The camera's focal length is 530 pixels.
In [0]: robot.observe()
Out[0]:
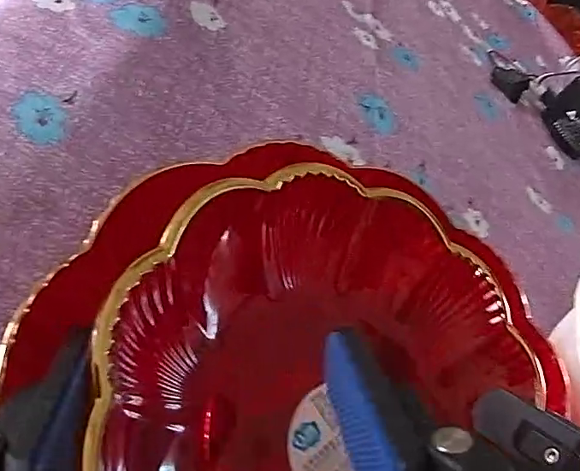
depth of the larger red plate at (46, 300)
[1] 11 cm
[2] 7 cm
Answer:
[1] 11 cm
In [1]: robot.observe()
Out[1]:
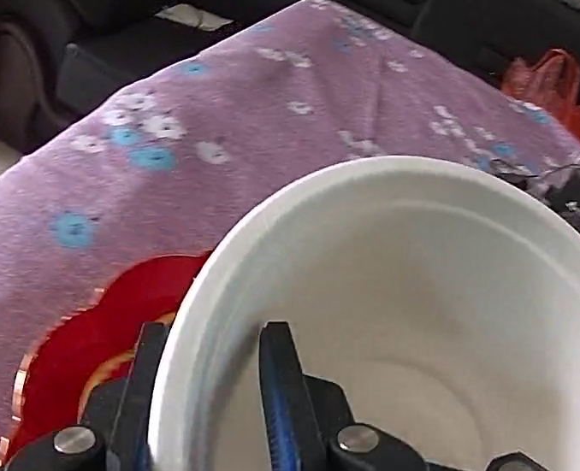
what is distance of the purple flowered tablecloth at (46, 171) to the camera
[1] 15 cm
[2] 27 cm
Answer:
[2] 27 cm
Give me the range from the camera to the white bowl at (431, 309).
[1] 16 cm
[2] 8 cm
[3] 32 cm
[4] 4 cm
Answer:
[1] 16 cm
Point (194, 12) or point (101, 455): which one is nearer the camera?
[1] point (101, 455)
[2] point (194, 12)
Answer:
[1] point (101, 455)
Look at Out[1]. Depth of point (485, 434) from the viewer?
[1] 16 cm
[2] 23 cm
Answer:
[1] 16 cm
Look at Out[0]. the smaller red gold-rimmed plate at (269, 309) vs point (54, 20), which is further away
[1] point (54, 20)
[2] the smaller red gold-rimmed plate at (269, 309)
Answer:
[1] point (54, 20)
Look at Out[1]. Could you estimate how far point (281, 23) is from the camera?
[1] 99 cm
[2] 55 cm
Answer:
[2] 55 cm
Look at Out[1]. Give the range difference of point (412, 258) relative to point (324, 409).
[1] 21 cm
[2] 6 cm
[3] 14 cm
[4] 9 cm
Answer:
[2] 6 cm
